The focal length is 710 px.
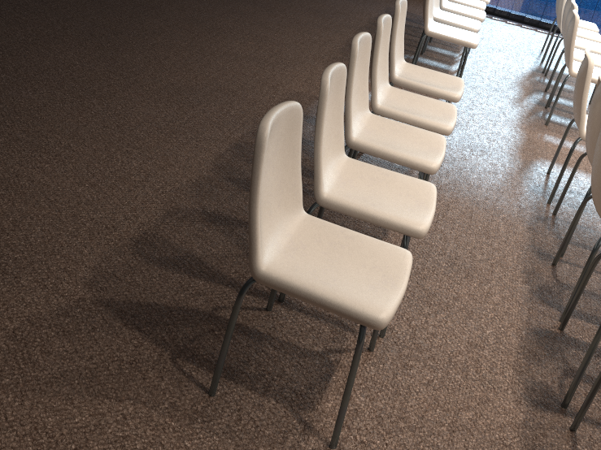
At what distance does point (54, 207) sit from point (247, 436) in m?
1.40

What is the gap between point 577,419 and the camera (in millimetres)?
2572

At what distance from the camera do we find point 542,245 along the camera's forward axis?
12.4 ft

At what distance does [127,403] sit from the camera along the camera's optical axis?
2.28 metres

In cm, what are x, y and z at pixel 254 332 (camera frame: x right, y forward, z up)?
(-17, 268, -38)

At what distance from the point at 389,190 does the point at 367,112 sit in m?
0.77

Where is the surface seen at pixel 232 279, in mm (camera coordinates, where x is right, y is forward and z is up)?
(-269, 2927, -213)

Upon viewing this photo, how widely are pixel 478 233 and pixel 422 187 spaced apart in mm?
926

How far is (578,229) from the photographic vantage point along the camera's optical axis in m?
4.04

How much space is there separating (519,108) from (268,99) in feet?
7.61

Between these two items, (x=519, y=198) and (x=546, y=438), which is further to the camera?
(x=519, y=198)

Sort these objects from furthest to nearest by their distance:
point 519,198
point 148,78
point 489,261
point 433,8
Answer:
point 433,8, point 148,78, point 519,198, point 489,261

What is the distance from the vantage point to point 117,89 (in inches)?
171

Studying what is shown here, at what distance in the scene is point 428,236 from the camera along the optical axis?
358 cm

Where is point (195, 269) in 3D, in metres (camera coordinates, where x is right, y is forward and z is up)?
(-0.42, 2.93, -0.17)

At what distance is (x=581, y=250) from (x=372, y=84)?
1.42 meters

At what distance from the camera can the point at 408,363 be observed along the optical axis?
272 centimetres

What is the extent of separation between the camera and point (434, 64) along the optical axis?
651cm

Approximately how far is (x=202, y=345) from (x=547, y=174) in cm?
298

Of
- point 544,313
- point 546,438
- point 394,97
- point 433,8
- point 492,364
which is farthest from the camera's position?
point 433,8

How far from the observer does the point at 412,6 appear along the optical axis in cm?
882

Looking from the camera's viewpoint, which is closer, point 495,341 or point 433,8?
point 495,341

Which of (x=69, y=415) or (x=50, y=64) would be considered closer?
(x=69, y=415)
